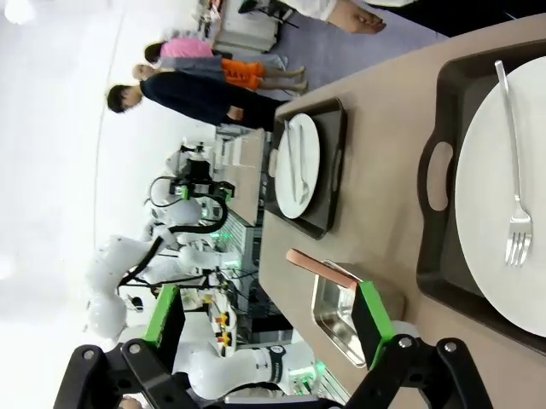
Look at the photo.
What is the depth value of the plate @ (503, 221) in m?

Close to 0.26 meters.

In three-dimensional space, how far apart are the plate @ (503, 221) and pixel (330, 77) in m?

Close to 2.31 meters.

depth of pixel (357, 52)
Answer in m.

It's roughly 1.93 meters from the lens.

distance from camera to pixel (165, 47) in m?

2.67 meters.

